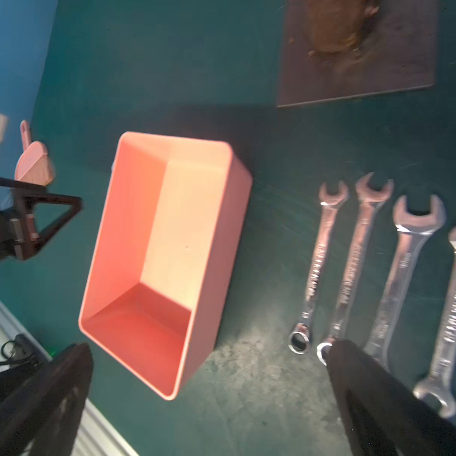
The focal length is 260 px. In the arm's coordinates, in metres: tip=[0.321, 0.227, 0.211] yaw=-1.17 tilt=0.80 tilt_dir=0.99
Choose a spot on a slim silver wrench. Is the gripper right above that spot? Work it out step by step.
Slim silver wrench: pixel (299, 339)
Spot straight below the gripper: (303, 307)
Gap right in the picture ≈ -0.006 m
Gap up in the picture ≈ -0.030 m
Picture right, in the arm's axes = (cos(yaw), sin(yaw)) = (cos(-1.17), sin(-1.17)) = (0.390, -0.921)
Picture up, in the arm's axes = (-sin(yaw), cos(yaw)) = (0.921, 0.390)
Move = gap right × picture right + gap up × picture up = -0.006 × (0.390, -0.921) + (-0.030) × (0.921, 0.390) = (-0.030, -0.006) m
New position = tip + move = (0.321, 0.227) + (-0.030, -0.006) = (0.291, 0.221) m
Length of the move = √((-0.030)² + (-0.006)²) = 0.031 m
Lined up (within 0.02 m)? 0.031 ≥ 0.02, so no
